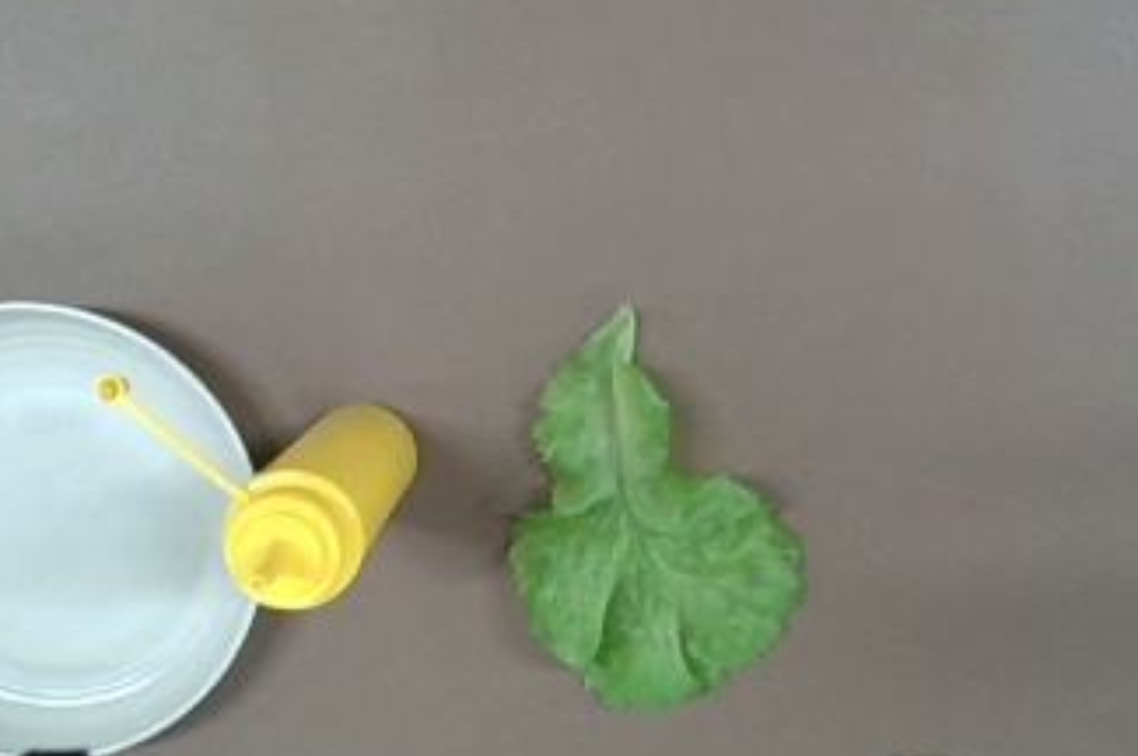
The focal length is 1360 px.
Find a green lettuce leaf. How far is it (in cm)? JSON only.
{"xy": [656, 551], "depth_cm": 57.5}
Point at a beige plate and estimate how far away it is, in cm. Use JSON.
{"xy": [8, 544], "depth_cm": 58.6}
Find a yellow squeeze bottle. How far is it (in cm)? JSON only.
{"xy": [313, 509], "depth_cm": 43.7}
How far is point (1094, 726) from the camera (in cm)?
59.4
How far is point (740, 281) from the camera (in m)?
0.579
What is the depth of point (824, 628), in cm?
59.2
